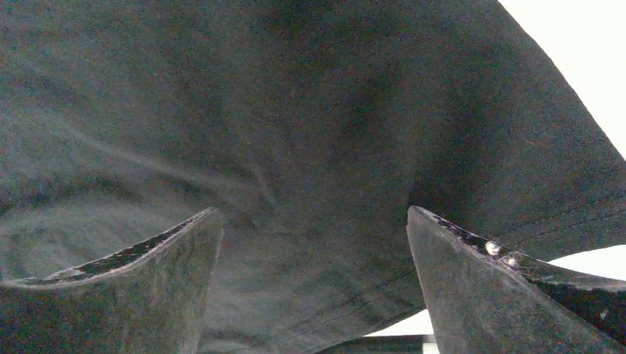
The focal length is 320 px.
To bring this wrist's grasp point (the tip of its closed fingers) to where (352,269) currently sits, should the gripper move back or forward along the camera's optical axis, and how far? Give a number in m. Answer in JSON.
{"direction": "forward", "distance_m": 0.030}

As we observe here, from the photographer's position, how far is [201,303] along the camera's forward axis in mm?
120

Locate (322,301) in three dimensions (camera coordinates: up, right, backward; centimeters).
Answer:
(-7.5, 0.5, -19.5)

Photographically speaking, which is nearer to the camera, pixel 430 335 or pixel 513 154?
pixel 513 154

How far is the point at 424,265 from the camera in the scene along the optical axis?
12.5cm

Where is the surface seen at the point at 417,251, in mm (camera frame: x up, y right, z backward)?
(-31, 43, -135)

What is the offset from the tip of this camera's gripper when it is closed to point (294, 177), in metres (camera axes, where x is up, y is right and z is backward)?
(0.018, -0.011, -0.014)

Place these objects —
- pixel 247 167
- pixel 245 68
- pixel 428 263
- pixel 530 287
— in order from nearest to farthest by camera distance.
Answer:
pixel 530 287 < pixel 428 263 < pixel 245 68 < pixel 247 167

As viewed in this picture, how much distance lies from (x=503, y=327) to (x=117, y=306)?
88mm

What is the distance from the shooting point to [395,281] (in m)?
0.17

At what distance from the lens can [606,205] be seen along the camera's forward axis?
12.4cm

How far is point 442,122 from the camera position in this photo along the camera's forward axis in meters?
0.13

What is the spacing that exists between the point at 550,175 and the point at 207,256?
5.61 inches

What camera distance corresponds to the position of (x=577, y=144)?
12.0 cm

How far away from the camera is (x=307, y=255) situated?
183 millimetres

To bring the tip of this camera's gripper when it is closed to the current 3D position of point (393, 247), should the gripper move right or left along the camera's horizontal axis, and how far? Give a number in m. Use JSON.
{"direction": "right", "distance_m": 0.042}

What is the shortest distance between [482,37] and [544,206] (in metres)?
0.07

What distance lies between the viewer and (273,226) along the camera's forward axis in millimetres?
180

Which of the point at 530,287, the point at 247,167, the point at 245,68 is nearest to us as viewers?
the point at 530,287

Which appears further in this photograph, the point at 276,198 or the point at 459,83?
the point at 276,198

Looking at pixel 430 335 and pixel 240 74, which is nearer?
pixel 240 74

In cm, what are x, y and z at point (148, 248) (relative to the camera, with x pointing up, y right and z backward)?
(-2.1, -5.0, -9.4)

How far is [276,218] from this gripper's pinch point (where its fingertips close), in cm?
3.5

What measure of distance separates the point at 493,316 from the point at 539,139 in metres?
0.08

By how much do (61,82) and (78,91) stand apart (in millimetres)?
11

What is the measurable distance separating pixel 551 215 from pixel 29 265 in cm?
34.7

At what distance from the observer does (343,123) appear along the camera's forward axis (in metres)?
0.14
